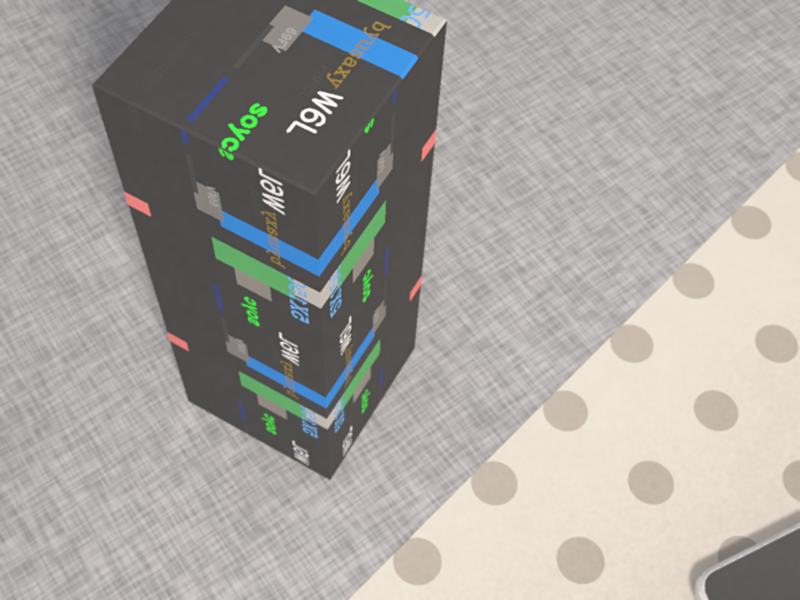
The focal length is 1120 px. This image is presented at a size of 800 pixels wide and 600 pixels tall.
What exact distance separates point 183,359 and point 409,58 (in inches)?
7.05

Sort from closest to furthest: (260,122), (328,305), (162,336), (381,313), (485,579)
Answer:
(260,122) → (328,305) → (381,313) → (485,579) → (162,336)

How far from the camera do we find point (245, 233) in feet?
1.059

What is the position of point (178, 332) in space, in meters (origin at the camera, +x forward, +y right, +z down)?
(0.416, -0.082, 0.012)

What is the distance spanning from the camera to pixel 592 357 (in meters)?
0.493

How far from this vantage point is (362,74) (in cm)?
30.5

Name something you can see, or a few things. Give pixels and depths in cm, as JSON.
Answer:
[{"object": "box", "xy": [282, 202], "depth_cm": 29.7}]

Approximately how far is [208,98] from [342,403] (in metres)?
0.153

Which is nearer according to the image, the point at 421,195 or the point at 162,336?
the point at 421,195

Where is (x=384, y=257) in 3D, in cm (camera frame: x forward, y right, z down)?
(37.5, -0.5, -1.4)

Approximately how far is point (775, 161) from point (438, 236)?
17.4 cm

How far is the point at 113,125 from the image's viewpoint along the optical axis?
31.3cm

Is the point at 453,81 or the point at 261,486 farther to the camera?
the point at 453,81

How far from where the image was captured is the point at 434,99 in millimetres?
343

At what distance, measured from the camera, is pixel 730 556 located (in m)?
0.450

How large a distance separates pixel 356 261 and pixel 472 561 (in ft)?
0.518

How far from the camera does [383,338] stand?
1.406 ft

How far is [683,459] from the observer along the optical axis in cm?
47.0
